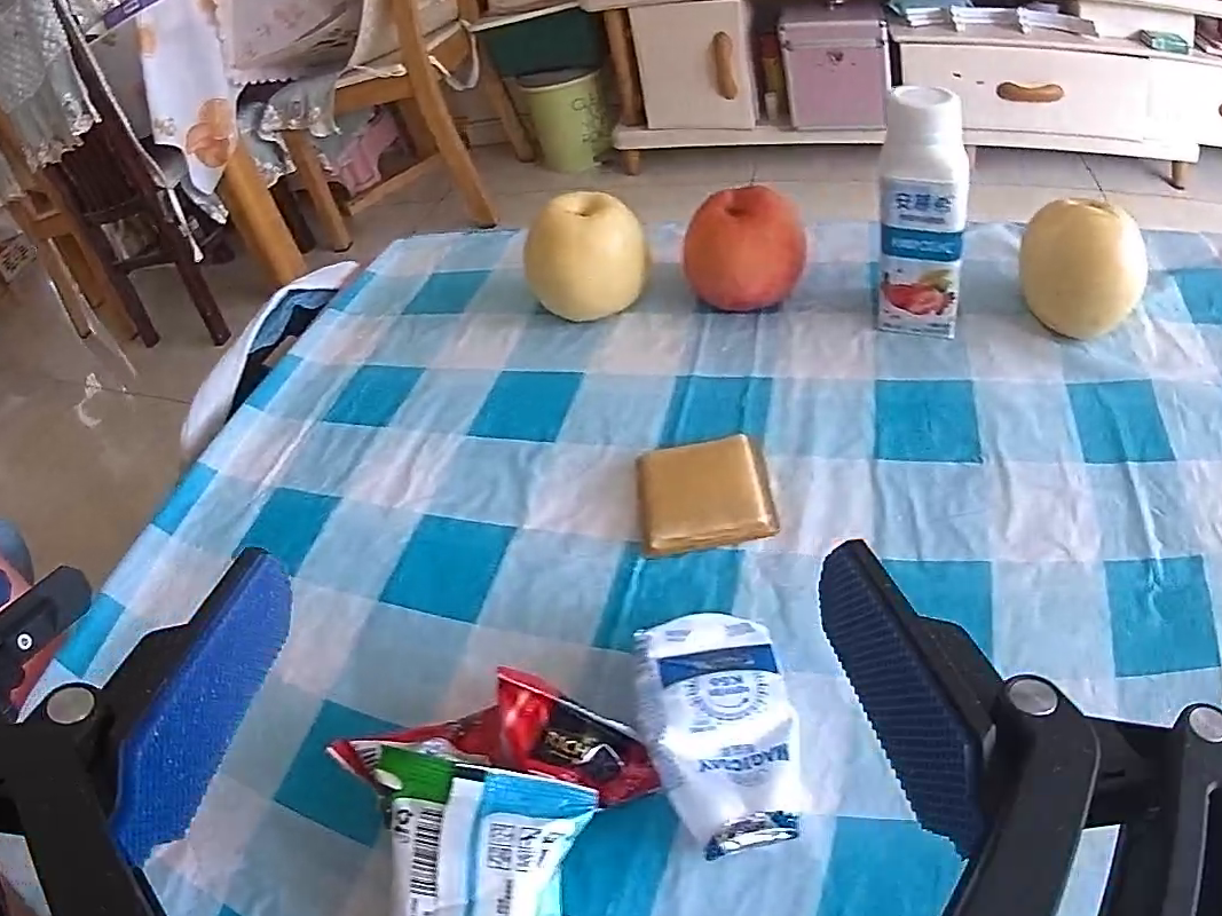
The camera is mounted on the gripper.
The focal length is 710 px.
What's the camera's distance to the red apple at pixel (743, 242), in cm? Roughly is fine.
Approximately 39cm
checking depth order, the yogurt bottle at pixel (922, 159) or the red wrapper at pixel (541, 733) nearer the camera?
The red wrapper
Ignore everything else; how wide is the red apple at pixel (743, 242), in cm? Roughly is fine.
Approximately 8cm
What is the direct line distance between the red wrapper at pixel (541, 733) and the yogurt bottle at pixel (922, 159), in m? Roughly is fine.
Approximately 0.31m
